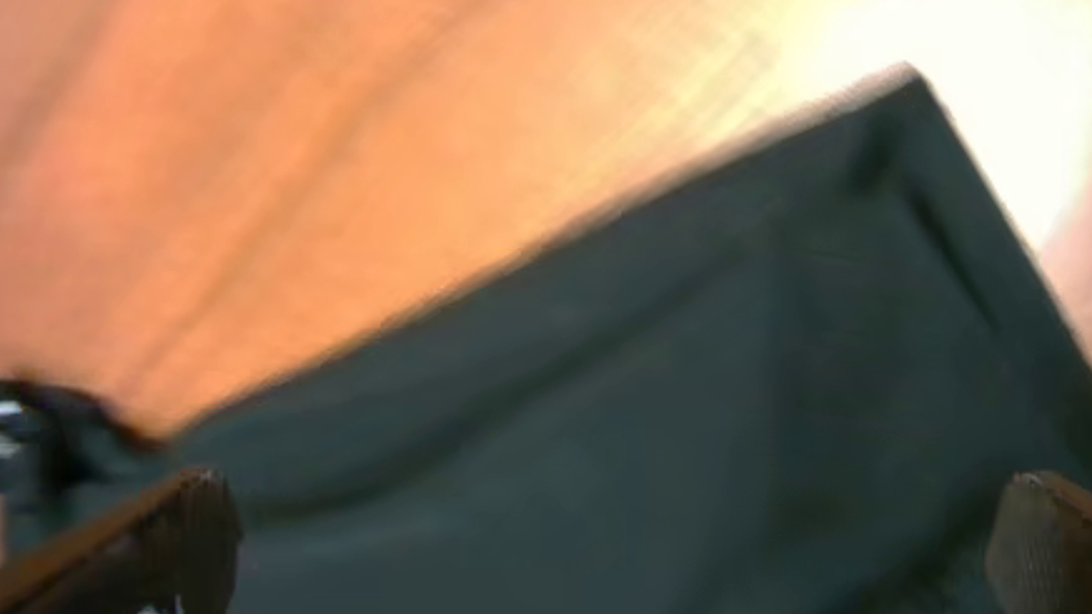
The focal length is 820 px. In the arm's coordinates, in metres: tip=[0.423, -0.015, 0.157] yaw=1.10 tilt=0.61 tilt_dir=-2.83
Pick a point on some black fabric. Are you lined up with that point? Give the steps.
Black fabric: pixel (662, 459)
Spot straight below the gripper: (858, 328)
Offset right in the image ≈ -0.063 m
Offset up in the image ≈ -0.049 m
Image right, in the arm's axes = (cos(yaw), sin(yaw)) = (cos(1.10), sin(1.10)) = (0.454, 0.891)
Image up, in the arm's axes = (-sin(yaw), cos(yaw)) = (-0.891, 0.454)
Move = offset right × image right + offset up × image up = -0.063 × (0.454, 0.891) + (-0.049) × (-0.891, 0.454) = (0.015, -0.078) m
Target = tip + move = (0.423, -0.015) + (0.015, -0.078) = (0.438, -0.093) m
Distance to move = √(0.015² + (-0.078)²) = 0.079 m
Lined up (within 0.02 m)? 0.079 ≥ 0.02, so no
